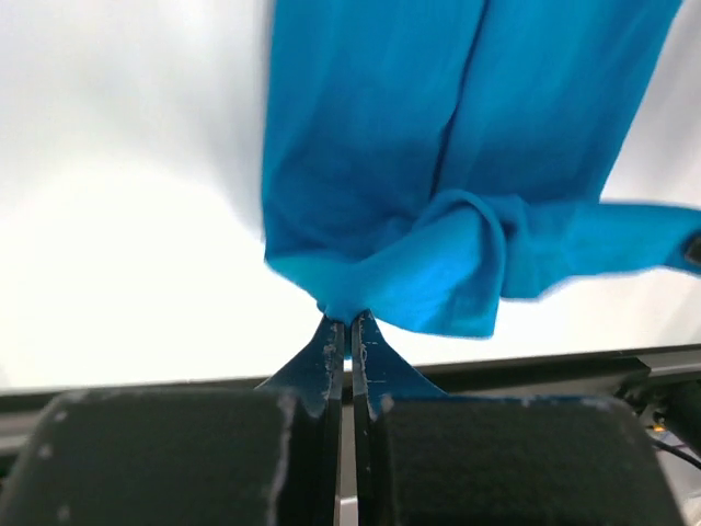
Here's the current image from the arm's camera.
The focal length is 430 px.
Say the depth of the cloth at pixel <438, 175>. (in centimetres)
~23.3 centimetres
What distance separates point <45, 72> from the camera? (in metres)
~0.169 metres
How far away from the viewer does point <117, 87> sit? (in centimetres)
~17.9 centimetres
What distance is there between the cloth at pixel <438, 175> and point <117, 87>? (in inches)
~6.2 inches
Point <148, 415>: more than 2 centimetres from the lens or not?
Yep
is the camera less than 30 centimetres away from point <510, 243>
Yep
